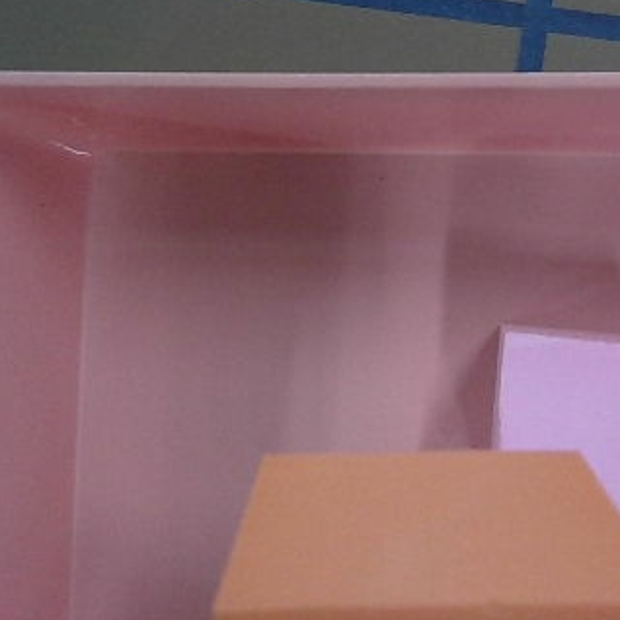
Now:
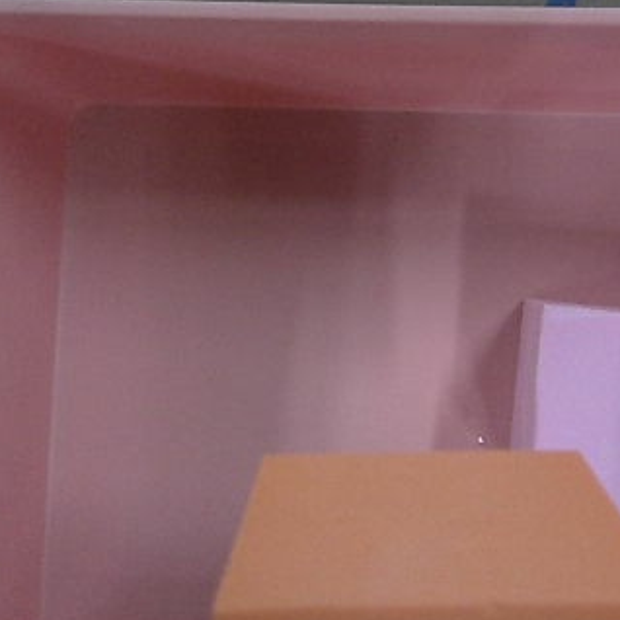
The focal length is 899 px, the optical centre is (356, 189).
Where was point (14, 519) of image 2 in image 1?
[44, 527]
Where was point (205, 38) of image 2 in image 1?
[200, 101]
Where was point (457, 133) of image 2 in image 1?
[438, 173]
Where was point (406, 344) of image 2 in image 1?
[394, 366]
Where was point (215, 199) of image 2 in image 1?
[220, 236]
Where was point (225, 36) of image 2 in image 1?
[217, 99]
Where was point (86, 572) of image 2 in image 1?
[109, 575]
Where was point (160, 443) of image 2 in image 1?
[174, 458]
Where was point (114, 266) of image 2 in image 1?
[130, 297]
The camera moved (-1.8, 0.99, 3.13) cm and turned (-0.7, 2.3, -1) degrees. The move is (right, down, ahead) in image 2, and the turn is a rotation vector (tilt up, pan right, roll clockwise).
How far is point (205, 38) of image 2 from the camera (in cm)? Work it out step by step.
In image 1: (200, 101)
Lens distortion: small
Without the rotation = (200, 101) rotated by (0.7, -2.3, 1) degrees = (164, 86)
Disparity in y = 86 - 38 = 48 px
Pixels from centre = 86 - 189 = -103 px
Depth = (focal length * move down - pixels from centre * move ahead) / disparity = (899 * 0.99 - (-103) * 3.13) / 48 = (890.01 - (-322.39)) / 48 = 1212.4 / 48 = 25.3 cm
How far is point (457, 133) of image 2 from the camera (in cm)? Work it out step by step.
In image 1: (438, 173)
Lens distortion: small
Without the rotation = (438, 173) rotated by (0.7, -2.3, 1) degrees = (402, 163)
Disparity in x = 402 - 457 = -55 px
Pixels from centre = 402 - 356 = 46 px
Depth = (focal length * move right - pixels from centre * move ahead) / disparity = (899 * (-1.8) - 46 * 3.13) / (-55) = (-1618.2 - 143.98) / (-55) = -1762.18 / (-55) = 32.0 cm
